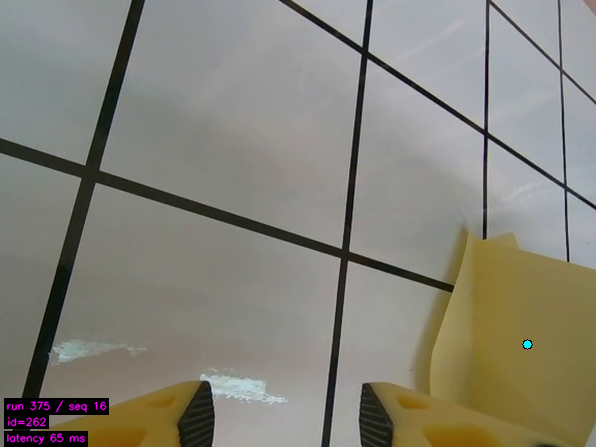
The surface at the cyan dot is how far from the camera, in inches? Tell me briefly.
About 8 in.

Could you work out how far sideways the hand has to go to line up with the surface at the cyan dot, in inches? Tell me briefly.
Maybe 5 in to the right.

